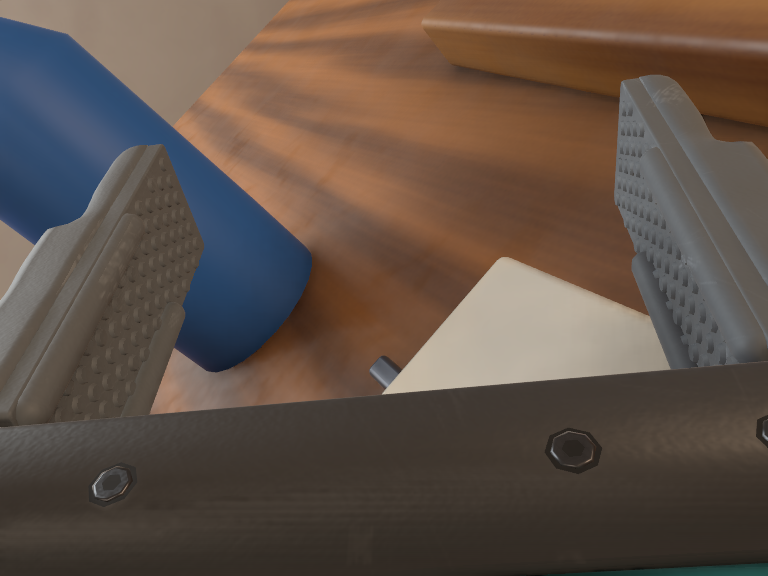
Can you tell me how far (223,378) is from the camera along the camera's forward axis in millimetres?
308

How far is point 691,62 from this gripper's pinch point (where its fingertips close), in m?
0.09

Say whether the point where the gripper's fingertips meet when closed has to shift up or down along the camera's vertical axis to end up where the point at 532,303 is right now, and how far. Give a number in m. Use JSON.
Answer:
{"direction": "down", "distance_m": 0.030}

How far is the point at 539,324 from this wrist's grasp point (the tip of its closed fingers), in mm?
52

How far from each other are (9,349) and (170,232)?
52mm

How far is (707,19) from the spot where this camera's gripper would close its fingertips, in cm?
9.7

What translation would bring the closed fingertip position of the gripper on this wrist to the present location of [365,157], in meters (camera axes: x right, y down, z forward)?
(-0.012, -0.042, 0.210)

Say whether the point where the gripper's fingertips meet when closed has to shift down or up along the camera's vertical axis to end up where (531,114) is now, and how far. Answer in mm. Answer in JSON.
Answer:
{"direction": "up", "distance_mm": 43}

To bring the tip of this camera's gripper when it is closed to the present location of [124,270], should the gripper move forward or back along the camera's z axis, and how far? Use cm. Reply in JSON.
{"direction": "back", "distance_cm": 3.2}

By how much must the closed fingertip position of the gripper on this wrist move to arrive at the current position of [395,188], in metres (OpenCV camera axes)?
(0.003, -0.019, 0.162)

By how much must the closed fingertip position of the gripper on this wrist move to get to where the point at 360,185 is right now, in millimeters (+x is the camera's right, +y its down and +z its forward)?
(-14, -25, 191)

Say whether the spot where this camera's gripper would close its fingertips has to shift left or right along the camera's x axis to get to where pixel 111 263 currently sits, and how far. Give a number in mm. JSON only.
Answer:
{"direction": "left", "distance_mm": 48}

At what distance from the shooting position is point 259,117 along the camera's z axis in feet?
1.88

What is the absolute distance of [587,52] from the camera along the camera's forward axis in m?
0.23

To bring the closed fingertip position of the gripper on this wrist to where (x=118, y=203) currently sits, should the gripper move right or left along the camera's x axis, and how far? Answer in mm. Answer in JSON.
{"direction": "left", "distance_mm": 52}

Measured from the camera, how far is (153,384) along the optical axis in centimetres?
12.6

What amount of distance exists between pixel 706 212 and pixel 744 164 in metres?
0.01

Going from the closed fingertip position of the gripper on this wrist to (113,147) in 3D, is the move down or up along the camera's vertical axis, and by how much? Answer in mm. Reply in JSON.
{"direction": "up", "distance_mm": 27}

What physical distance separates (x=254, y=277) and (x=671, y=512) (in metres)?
0.25

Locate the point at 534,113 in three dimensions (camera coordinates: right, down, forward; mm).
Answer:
(59, -69, 272)
